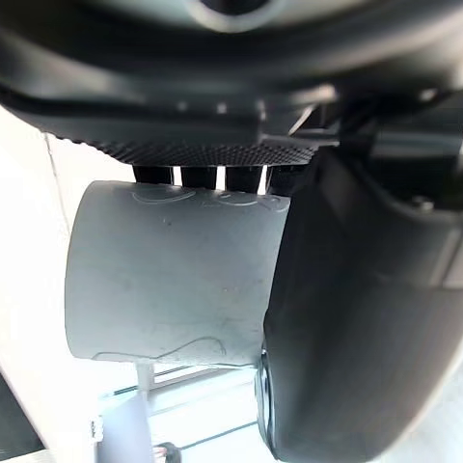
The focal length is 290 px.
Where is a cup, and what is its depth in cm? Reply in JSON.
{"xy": [172, 275], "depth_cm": 8.4}
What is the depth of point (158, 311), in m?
0.09
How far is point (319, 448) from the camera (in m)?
0.06
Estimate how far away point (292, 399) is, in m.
0.06
